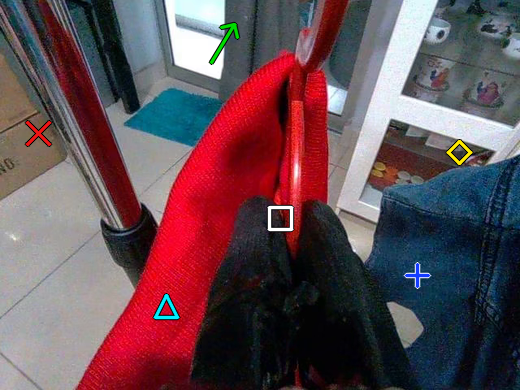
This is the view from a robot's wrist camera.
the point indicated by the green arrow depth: 39.8 inches
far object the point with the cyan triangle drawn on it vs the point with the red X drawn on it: the point with the red X drawn on it
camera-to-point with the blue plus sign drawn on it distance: 11.0 inches
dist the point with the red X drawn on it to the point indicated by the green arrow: 29.6 inches
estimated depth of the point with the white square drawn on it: 3.2 inches
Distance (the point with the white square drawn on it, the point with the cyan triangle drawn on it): 2.0 inches
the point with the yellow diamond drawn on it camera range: 31.1 inches
